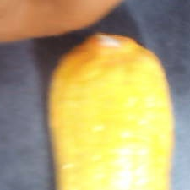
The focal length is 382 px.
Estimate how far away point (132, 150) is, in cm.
12.1
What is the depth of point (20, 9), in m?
0.099
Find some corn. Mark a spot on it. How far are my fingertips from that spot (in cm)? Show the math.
Where the fingertips would meet: at (80, 152), depth ≈ 13.3 cm
Corn: at (112, 159), depth ≈ 12.1 cm
Ahead = object depth − fingertip depth = 12.1 − 13.3 = -1.2 cm
Right of the fingertips ≈ 1.0 cm
Down from the fingertips ≈ 0.0 cm
Distance = √(ahead² + right² + down²) = √((-1.2)² + 1.0² + 0.0²) = 1.6 cm
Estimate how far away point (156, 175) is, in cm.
12.8
